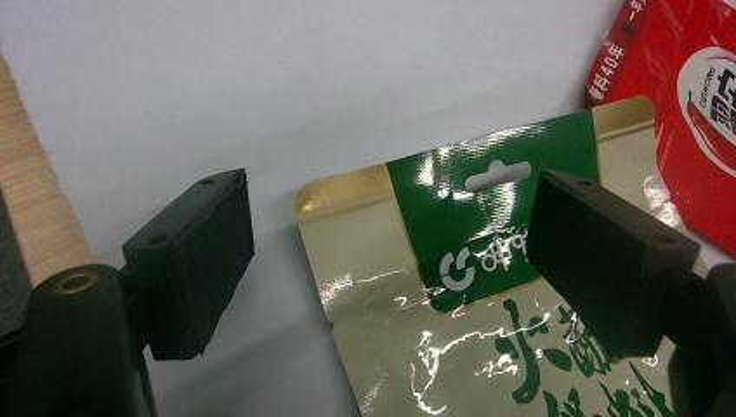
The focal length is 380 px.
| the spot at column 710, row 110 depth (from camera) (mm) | 176 |
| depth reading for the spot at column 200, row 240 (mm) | 74 |
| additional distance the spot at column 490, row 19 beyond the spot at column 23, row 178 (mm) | 62 |
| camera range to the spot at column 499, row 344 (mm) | 111 |
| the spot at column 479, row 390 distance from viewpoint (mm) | 105 |
